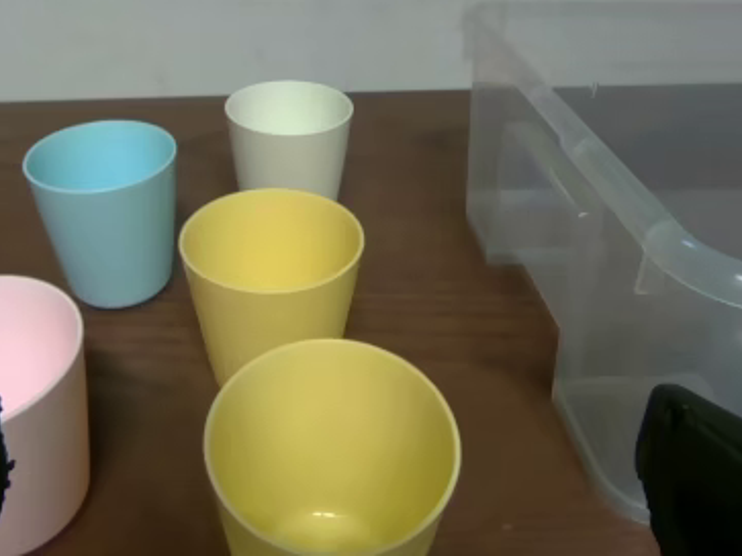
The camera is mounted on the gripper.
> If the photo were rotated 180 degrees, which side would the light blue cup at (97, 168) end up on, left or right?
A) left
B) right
B) right
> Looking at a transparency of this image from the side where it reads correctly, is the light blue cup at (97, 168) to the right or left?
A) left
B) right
A) left
